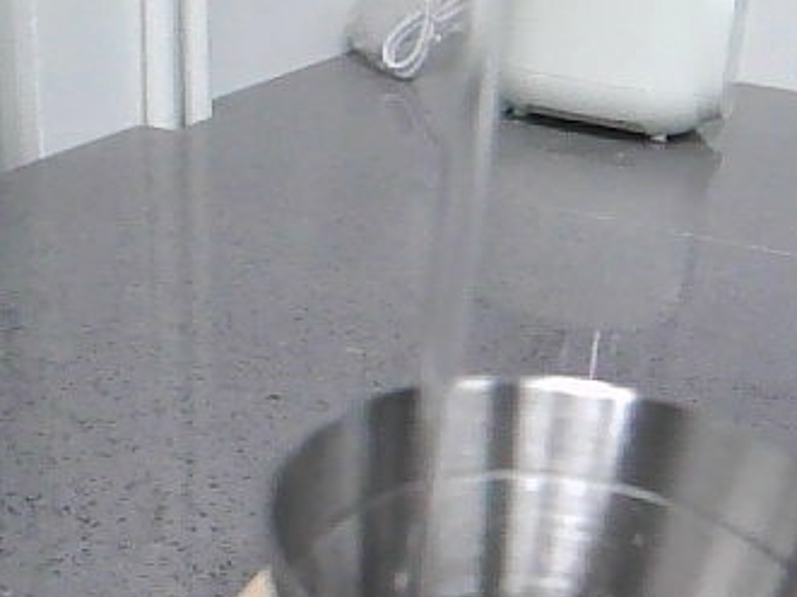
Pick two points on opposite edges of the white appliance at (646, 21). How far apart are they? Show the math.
Physical size ≈ 18.6 cm
Opposite edges: (510, 8), (740, 31)
Size in pixels = √((740 - 510)² + (31 - 8)²) = 231 px
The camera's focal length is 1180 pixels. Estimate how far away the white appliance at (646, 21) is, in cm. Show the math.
Depth = focal length · physical size / size in pixels = 1180 · 18.6 / 231 = 95.0 cm
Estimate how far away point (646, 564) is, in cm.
10.3
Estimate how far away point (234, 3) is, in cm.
92.2
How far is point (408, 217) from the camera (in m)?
0.734
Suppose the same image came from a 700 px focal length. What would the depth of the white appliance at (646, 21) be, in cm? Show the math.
Depth = focal length · physical size / size in pixels = 700 · 18.6 / 231 = 56.4 cm
